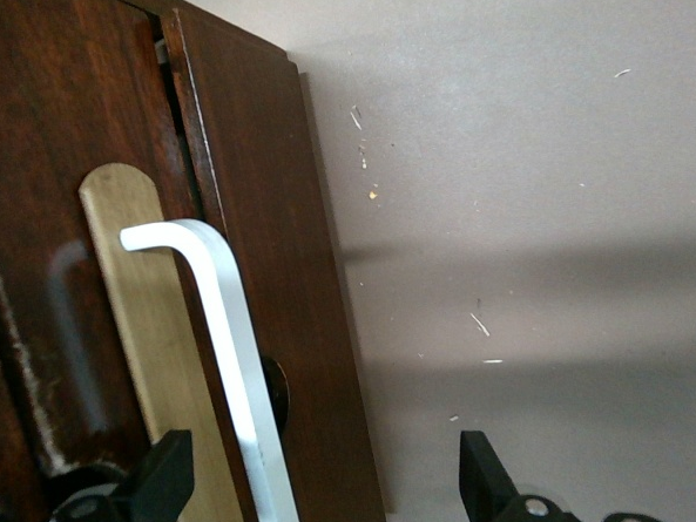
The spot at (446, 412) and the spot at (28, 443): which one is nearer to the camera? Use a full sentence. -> Looking at the spot at (446, 412) and the spot at (28, 443), the camera sits closer to the spot at (28, 443).
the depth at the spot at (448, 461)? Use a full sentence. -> From the look of it, the spot at (448, 461) is 29.2 cm from the camera.
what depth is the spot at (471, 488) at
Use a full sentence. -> The distance from the camera to the spot at (471, 488) is 13.1 cm.
